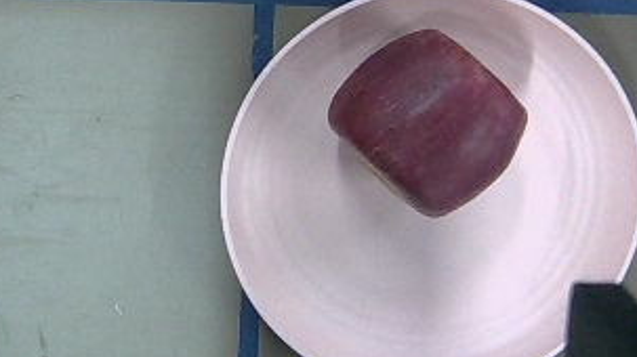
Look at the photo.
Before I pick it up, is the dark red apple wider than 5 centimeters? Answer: Yep
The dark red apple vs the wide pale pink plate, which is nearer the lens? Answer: dark red apple
